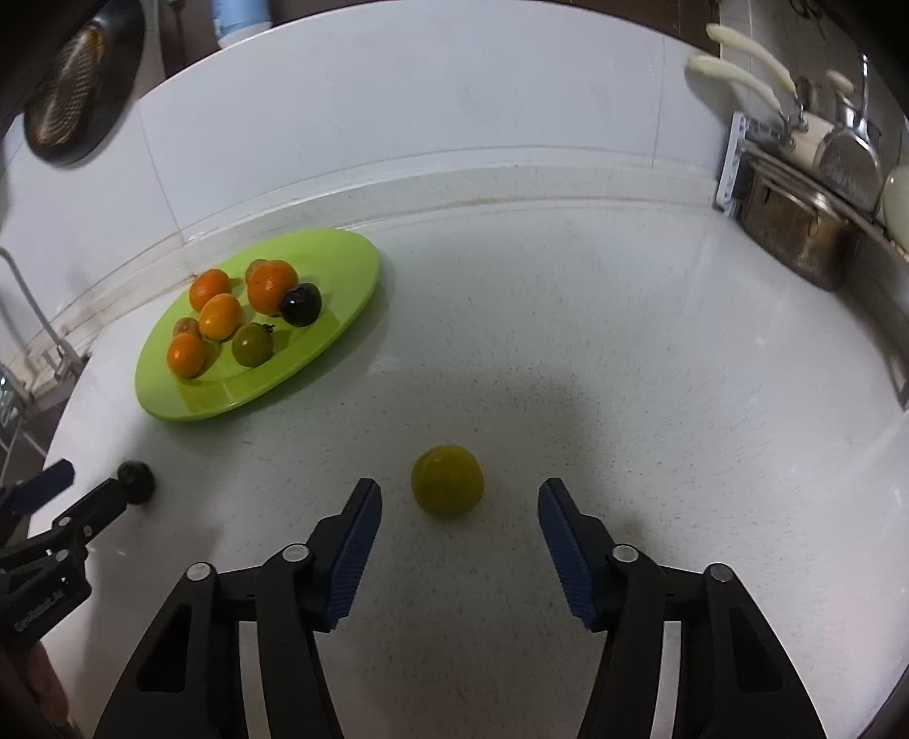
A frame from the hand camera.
Sliding the yellow-green fruit at pixel x=446, y=476 over to the green plate at pixel x=339, y=262 would move it in the image in this vertical direction: up.
Pushing the yellow-green fruit at pixel x=446, y=476 to the green plate at pixel x=339, y=262 moves it, in depth from the camera, farther
